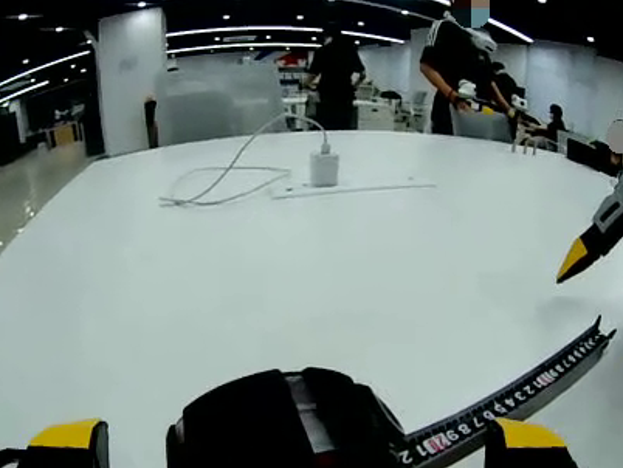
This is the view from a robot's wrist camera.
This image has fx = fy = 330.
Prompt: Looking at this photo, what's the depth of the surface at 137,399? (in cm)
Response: 16.6 cm

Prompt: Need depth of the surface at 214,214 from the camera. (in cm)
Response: 42.8 cm

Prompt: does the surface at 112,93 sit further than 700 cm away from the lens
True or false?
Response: false

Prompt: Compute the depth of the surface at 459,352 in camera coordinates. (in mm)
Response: 210 mm

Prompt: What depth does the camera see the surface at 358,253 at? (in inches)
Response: 13.3 in

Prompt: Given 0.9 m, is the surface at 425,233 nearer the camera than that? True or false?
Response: true

